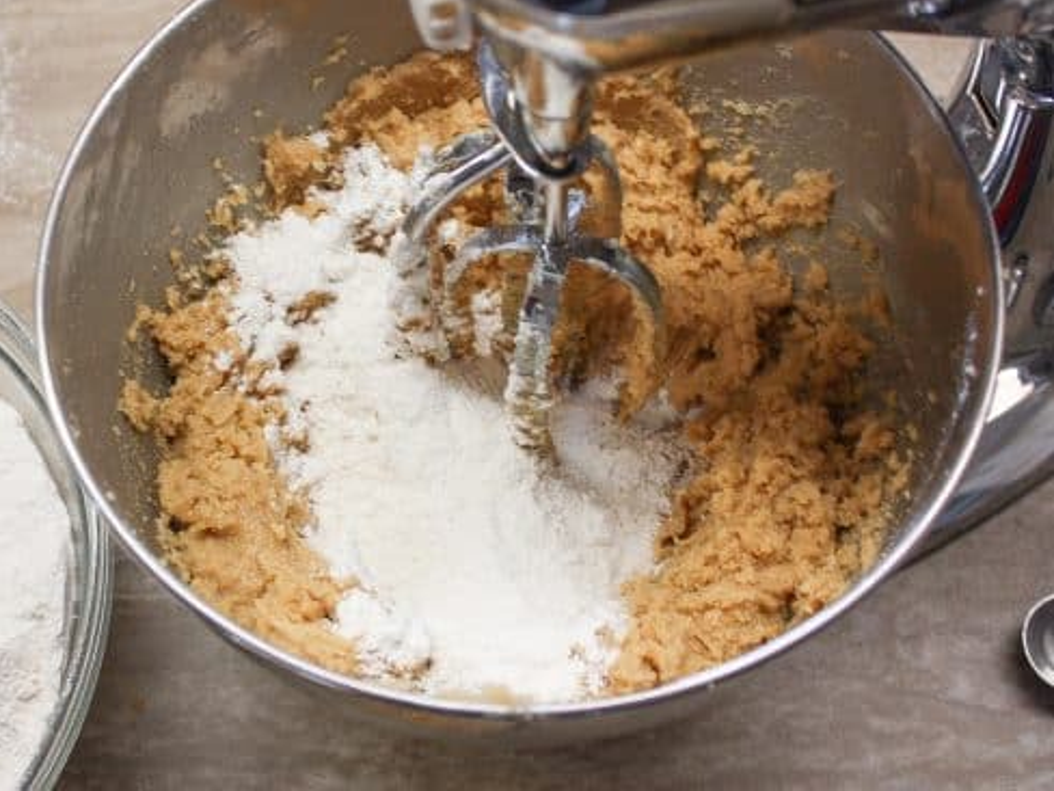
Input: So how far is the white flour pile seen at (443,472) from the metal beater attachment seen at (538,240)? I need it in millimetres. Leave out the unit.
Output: 67
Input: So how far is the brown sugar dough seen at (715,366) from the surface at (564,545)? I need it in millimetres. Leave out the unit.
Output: 58
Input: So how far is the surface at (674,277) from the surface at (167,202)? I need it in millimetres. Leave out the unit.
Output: 127
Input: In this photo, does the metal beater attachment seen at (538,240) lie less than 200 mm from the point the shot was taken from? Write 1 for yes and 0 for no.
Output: 0
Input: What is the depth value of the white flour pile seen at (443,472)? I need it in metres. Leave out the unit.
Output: 0.523
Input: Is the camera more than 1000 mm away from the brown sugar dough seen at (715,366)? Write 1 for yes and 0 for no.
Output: 0
